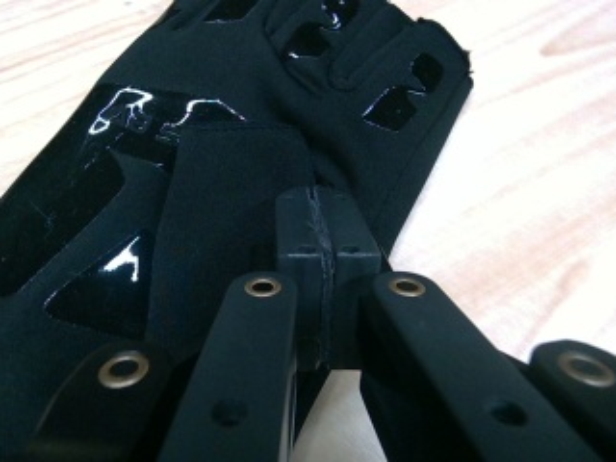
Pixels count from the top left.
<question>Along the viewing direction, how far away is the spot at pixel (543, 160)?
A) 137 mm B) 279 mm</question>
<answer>A</answer>
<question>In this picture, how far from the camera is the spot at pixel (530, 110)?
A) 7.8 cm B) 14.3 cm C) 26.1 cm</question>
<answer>B</answer>
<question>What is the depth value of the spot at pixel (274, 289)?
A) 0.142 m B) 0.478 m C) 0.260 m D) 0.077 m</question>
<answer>D</answer>
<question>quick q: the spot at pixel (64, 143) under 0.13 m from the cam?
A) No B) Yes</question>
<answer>B</answer>
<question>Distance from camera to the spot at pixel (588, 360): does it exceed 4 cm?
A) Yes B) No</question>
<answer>A</answer>
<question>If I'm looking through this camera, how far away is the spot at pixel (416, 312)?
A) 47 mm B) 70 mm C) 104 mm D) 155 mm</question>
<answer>B</answer>
